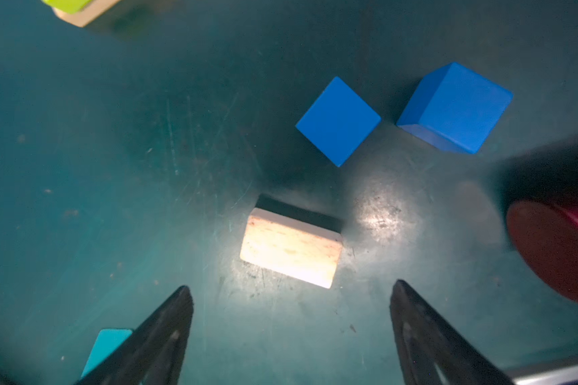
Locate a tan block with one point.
291,247
